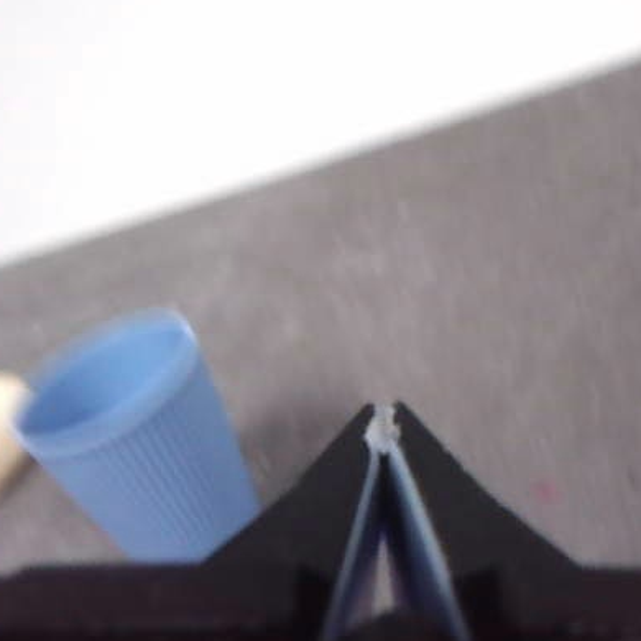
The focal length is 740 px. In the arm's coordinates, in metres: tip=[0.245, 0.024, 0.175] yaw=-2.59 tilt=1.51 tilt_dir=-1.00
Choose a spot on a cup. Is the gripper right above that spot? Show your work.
Cup: pixel (143, 438)
Going straight down, the gripper lands: below the picture
Gap right in the picture ≈ -0.119 m
Gap up in the picture ≈ 0.126 m
Picture right, in the arm's axes = (cos(yaw), sin(yaw)) = (cos(-2.59), sin(-2.59)) = (-0.852, -0.524)
Picture up, in the arm's axes = (-sin(yaw), cos(yaw)) = (0.524, -0.852)
Move = gap right × picture right + gap up × picture up = -0.119 × (-0.852, -0.524) + 0.126 × (0.524, -0.852) = (0.167, -0.045) m
Goal = tip + move = (0.245, 0.024) + (0.167, -0.045) = (0.412, -0.021) m
Distance to move = √(0.167² + (-0.045)²) = 0.173 m
Lined up (within 0.02 m)? 0.173 ≥ 0.02, so no
